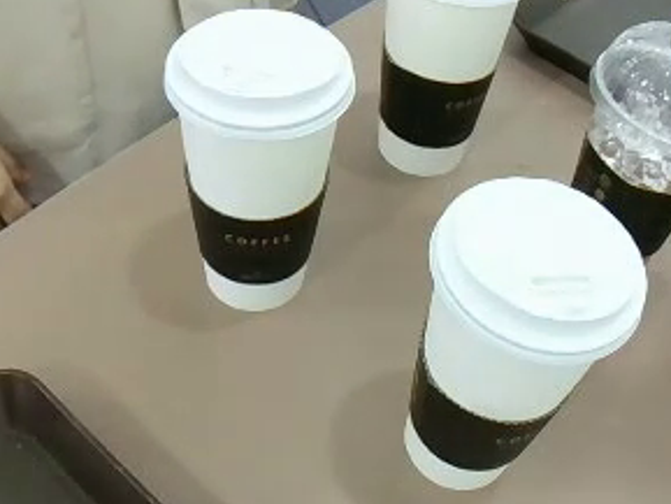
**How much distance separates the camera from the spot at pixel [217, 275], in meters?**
I'd estimate 0.480 m.

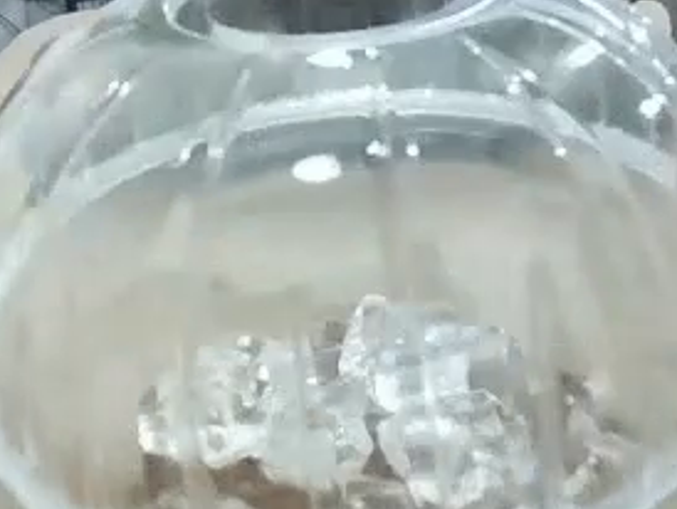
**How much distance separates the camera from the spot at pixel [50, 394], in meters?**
I'd estimate 0.081 m.

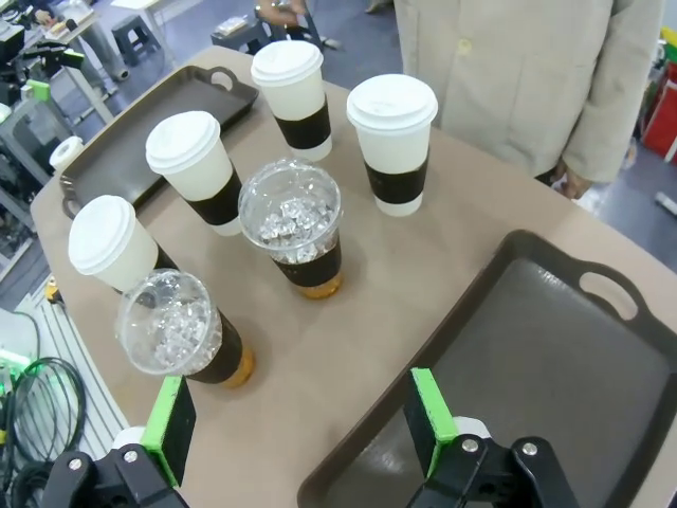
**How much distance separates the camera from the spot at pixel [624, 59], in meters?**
I'd estimate 0.338 m.

